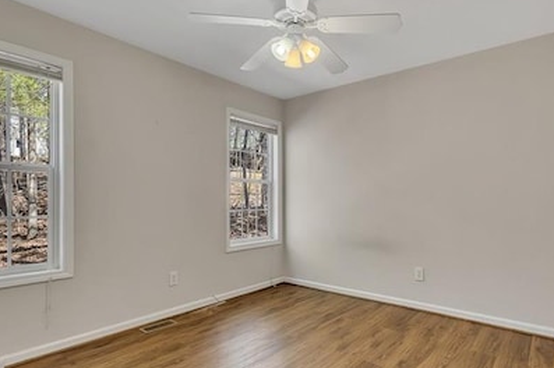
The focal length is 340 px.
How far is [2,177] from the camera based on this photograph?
8.50 feet

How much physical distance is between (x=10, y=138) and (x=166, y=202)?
1229 mm

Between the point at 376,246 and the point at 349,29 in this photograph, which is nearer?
the point at 349,29

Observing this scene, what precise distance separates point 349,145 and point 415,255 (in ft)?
4.65

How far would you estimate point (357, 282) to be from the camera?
378 cm

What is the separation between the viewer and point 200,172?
3690 millimetres

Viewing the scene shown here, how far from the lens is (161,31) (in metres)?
2.92

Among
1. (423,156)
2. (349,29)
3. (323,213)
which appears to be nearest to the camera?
(349,29)

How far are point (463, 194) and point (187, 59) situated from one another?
9.52 feet

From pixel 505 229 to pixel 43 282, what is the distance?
3.67 meters

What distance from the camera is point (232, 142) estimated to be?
4.13 m

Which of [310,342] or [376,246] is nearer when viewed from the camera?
[310,342]

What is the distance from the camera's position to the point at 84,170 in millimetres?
2874

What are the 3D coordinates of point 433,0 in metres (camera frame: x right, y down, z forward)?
(1.06, -1.22, 2.28)

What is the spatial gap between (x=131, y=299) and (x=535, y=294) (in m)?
3.42

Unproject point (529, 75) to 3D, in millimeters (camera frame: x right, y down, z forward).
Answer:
(2097, -886, 2706)

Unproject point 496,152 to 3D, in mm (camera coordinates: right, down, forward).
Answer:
(1932, -269, 2859)

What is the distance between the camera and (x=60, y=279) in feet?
8.81

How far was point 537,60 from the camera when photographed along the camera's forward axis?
267 cm

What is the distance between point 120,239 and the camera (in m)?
3.05

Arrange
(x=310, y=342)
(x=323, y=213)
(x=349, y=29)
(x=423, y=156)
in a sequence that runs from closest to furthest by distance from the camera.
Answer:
(x=349, y=29) < (x=310, y=342) < (x=423, y=156) < (x=323, y=213)

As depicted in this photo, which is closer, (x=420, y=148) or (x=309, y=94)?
(x=420, y=148)

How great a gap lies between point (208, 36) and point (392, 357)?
286 cm
